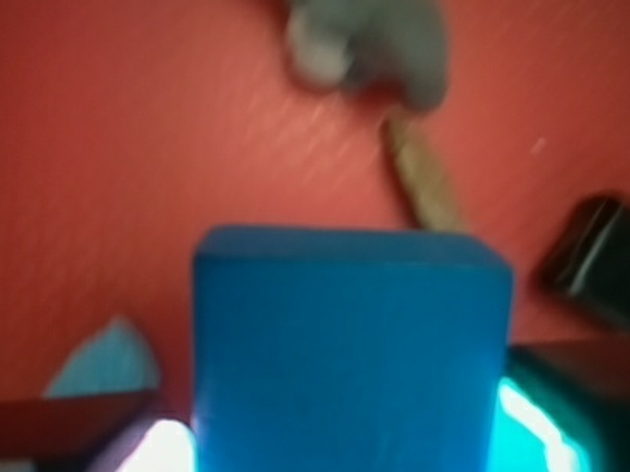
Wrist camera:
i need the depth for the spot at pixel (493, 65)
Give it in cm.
18.9 cm
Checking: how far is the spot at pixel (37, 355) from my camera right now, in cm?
18.6 cm
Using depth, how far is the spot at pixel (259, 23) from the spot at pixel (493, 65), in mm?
88 mm
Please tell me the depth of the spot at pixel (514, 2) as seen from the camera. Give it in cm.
18.8 cm
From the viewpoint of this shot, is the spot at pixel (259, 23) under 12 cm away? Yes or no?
no
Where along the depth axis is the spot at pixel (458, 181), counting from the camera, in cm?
19.0 cm
